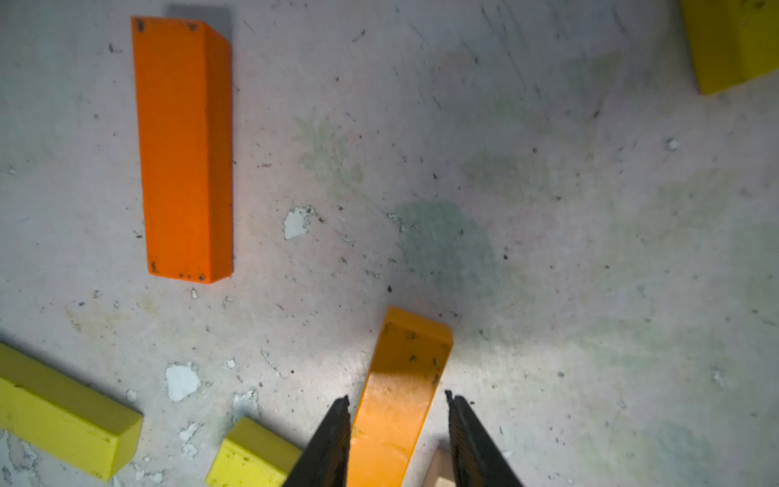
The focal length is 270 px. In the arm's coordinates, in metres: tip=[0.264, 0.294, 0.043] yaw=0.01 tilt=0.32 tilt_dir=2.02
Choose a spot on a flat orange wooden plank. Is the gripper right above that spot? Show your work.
Flat orange wooden plank: at (401, 370)
Going straight down, the gripper lands at: (399, 380)
Error right in the picture ~ 0.001 m
Error up in the picture ~ 0.004 m
Picture right, in the arm's axes = (cos(yaw), sin(yaw)) = (cos(0.01), sin(0.01)) = (1.000, 0.010)
Picture up, in the arm's axes = (-sin(yaw), cos(yaw)) = (-0.010, 1.000)
Move = error right * picture right + error up * picture up = 0.001 * (1.000, 0.010) + 0.004 * (-0.010, 1.000) = (0.001, 0.004) m
Goal = tip + move = (0.264, 0.294) + (0.001, 0.004) = (0.265, 0.298) m
Length of the move = sqrt(0.001**2 + 0.004**2) = 0.004 m
Lined up (within 0.02 m)? 0.004 < 0.02, so yes
